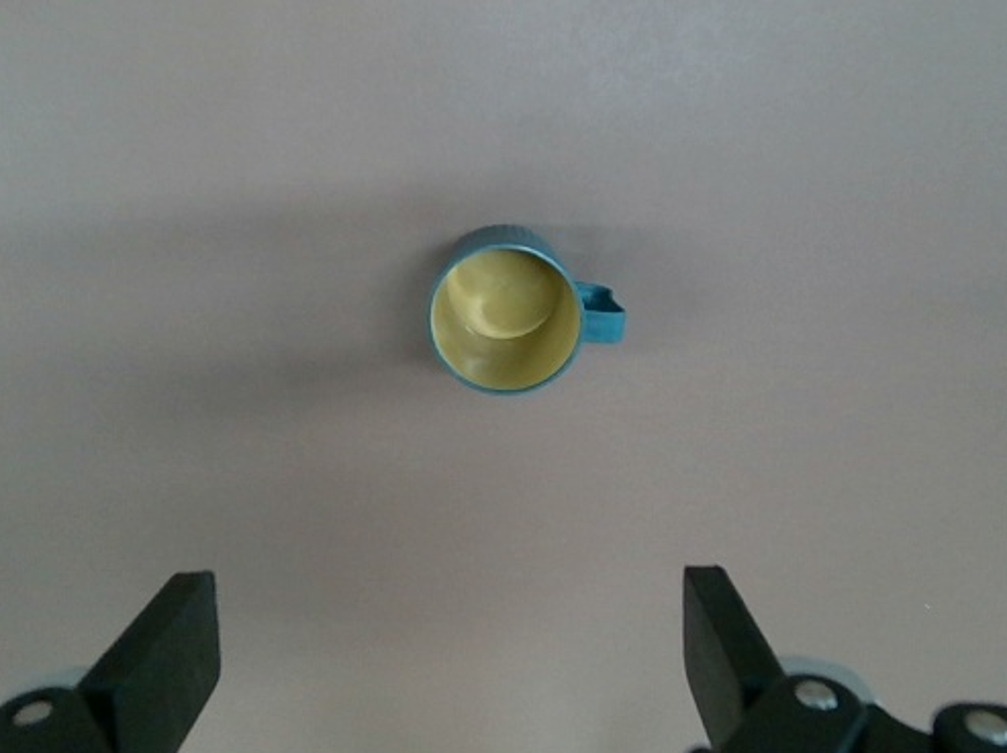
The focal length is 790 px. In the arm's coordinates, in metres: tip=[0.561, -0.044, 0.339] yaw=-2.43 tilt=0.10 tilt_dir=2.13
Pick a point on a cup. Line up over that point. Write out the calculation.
Cup: pixel (513, 317)
Where the gripper would land: (488, 275)
Gap right in the image ≈ 0.015 m
Gap up in the image ≈ -0.027 m
Image right, in the arm's axes = (cos(yaw), sin(yaw)) = (cos(-2.43), sin(-2.43)) = (-0.757, -0.653)
Image up, in the arm's axes = (-sin(yaw), cos(yaw)) = (0.653, -0.757)
Move = gap right × image right + gap up × image up = 0.015 × (-0.757, -0.653) + (-0.027) × (0.653, -0.757) = (-0.029, 0.011) m
New position = tip + move = (0.561, -0.044) + (-0.029, 0.011) = (0.532, -0.033) m
Length of the move = √((-0.029)² + 0.011²) = 0.031 m
Lined up before moving (within 0.02 m)? 0.031 ≥ 0.02, so no
